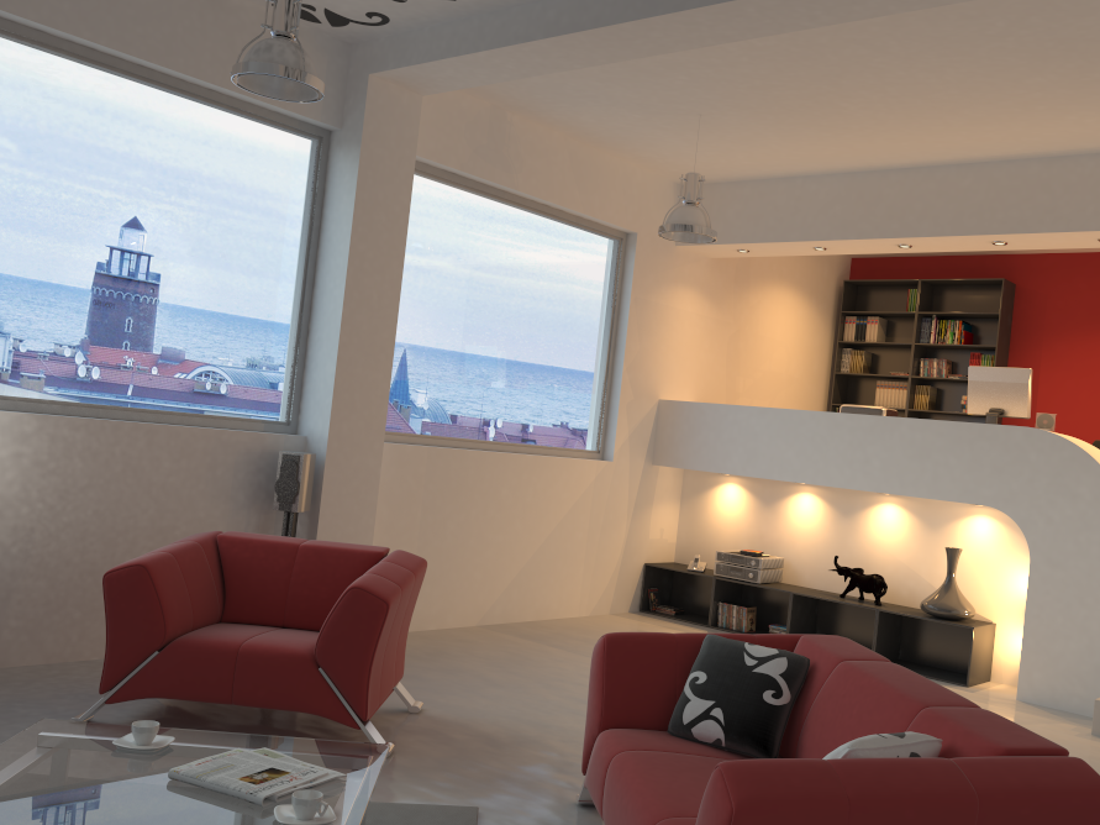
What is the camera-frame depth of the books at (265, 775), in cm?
312.9
